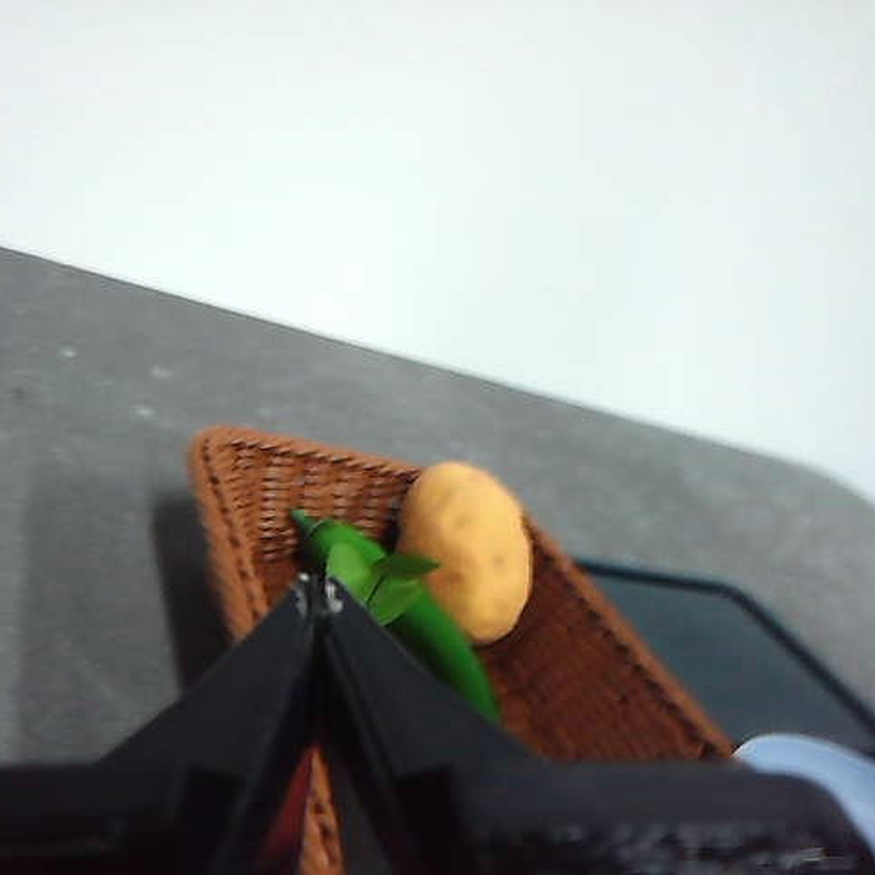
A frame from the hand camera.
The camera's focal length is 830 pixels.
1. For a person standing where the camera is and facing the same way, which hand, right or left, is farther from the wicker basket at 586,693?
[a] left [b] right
a
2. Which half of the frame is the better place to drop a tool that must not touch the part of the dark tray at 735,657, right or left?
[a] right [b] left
b
